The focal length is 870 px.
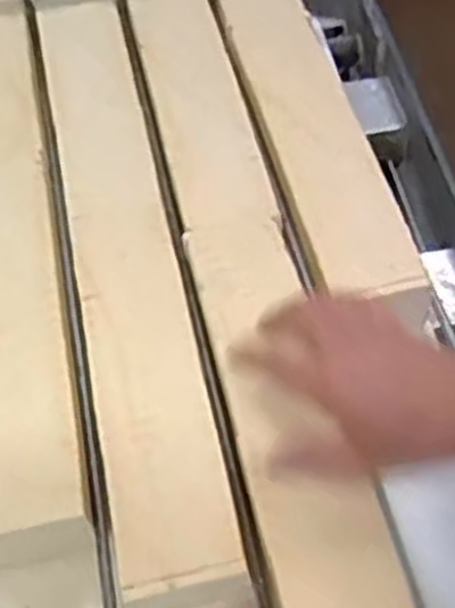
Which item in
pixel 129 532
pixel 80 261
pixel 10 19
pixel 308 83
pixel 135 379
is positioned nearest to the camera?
pixel 129 532

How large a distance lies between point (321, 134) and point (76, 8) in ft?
0.936

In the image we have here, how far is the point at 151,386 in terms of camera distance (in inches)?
23.42

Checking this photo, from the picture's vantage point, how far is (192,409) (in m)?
0.577

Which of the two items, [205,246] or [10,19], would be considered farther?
[10,19]

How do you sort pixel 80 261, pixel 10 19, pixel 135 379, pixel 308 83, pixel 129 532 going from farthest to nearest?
pixel 10 19
pixel 308 83
pixel 80 261
pixel 135 379
pixel 129 532

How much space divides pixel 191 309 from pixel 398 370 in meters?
0.218

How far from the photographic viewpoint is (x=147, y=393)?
592mm

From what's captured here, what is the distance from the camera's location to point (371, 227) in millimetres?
683

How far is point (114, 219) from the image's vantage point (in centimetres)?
69.6

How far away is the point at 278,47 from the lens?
0.812 m

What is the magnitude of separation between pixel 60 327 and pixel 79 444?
0.332 feet

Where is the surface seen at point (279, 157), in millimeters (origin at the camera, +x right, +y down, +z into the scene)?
(43, -119, 731)

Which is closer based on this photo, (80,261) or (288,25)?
(80,261)

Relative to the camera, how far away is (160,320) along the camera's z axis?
2.077 feet

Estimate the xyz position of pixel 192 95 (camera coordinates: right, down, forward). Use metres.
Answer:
(-0.029, -0.179, 0.781)

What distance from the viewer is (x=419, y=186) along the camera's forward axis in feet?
2.737

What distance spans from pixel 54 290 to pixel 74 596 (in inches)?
8.82

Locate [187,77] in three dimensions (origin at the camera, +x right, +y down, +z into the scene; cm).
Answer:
(-3.4, -19.8, 79.9)

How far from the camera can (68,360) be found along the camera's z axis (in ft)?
2.035

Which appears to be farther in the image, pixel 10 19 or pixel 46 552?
pixel 10 19

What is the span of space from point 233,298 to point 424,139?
0.990ft

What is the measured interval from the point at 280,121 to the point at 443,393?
1.197 feet
